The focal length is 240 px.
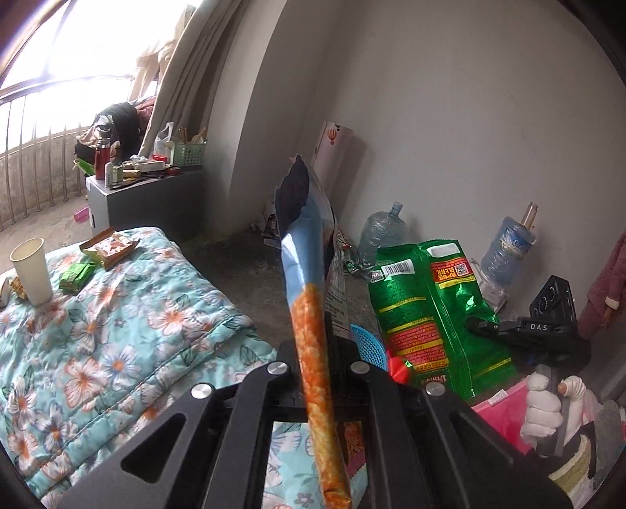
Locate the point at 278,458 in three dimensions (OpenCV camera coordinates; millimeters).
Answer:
(-35, 195, 181)

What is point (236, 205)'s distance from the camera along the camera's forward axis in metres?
1.336

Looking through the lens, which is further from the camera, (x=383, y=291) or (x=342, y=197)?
(x=342, y=197)

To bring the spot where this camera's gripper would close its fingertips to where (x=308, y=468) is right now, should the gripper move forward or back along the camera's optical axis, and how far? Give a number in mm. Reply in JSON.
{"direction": "forward", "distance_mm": 45}

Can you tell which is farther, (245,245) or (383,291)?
(245,245)

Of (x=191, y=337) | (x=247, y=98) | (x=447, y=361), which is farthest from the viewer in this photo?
(x=247, y=98)

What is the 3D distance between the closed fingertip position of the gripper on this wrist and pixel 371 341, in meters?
0.695

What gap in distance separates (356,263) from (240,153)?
93.5cm

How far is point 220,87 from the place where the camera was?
39.27 inches

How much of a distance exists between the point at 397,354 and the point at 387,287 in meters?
0.079

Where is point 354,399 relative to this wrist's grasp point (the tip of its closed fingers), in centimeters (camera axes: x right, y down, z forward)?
(1.4, 1.2, -5.8)

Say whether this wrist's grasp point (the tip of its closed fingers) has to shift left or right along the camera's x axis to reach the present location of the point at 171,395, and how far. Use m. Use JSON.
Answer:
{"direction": "left", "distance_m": 0.155}

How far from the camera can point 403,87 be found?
3.712ft

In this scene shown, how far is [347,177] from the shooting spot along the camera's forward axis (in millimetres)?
1530

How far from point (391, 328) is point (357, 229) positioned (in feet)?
4.712

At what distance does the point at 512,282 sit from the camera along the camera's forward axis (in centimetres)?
110.8

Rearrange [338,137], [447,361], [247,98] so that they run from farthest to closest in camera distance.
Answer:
1. [338,137]
2. [247,98]
3. [447,361]

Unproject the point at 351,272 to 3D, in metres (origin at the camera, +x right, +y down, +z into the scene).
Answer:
(0.233, 0.055, 1.445)

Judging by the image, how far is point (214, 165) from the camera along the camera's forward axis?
3.950 feet

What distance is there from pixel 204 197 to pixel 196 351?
1.283 m

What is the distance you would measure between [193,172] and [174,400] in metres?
1.128

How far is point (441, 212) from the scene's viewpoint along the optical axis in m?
1.357

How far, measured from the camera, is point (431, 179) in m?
1.307

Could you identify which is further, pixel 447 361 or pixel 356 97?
pixel 356 97

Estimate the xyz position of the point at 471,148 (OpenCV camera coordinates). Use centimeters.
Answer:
(96.8, -70.7, 111.5)

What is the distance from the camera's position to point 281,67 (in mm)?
978

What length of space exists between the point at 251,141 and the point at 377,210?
2.967 feet
